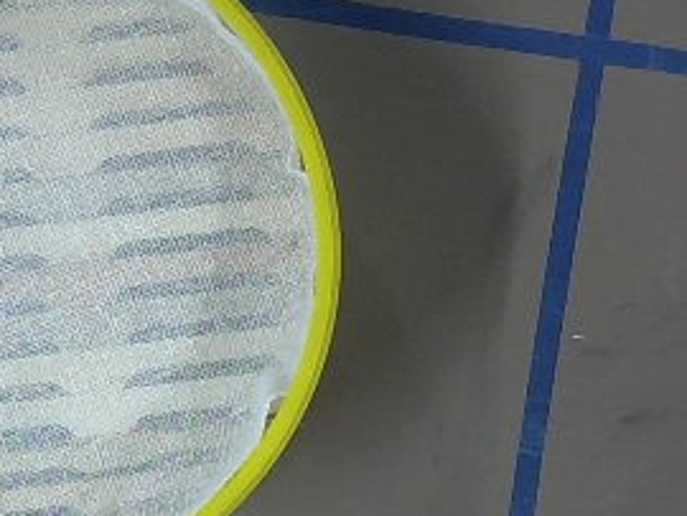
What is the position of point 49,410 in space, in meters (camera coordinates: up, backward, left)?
(-0.054, -0.419, 0.105)

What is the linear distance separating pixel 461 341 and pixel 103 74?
16.7 cm

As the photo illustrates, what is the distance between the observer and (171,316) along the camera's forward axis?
1.382 ft

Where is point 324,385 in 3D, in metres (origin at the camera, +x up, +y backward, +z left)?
(-0.050, -0.460, 0.008)

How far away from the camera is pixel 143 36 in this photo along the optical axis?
40.5 cm

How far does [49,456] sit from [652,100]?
0.268 m

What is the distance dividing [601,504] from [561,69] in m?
0.172

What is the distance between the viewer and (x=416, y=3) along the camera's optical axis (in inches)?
18.71

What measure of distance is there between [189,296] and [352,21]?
0.133 m

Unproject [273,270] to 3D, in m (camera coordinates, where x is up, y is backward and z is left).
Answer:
(-0.005, -0.412, 0.024)

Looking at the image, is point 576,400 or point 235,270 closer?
point 235,270

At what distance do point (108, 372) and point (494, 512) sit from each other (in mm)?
158

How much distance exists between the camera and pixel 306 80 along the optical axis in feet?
1.552

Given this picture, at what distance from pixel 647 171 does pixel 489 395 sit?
0.108 m

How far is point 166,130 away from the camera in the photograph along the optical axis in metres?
0.413

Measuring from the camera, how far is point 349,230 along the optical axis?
466 mm

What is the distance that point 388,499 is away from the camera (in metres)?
0.455

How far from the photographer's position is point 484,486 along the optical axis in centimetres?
45.4

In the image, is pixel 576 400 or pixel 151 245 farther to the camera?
pixel 576 400

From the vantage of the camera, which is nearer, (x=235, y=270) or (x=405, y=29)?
(x=235, y=270)

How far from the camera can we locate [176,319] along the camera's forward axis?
42.1cm
